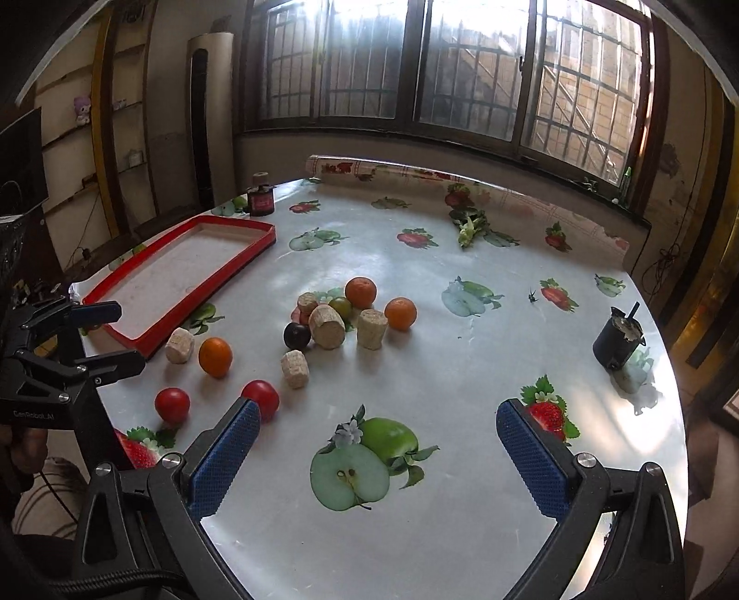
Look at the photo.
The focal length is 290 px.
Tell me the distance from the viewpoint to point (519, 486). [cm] 18.1 centimetres
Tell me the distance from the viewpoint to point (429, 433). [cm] 22.0 centimetres
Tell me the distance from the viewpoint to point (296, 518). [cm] 15.7 centimetres
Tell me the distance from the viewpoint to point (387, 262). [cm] 41.8 centimetres
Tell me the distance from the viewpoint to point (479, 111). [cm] 117.7 centimetres
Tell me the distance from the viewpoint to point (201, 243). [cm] 43.4 centimetres
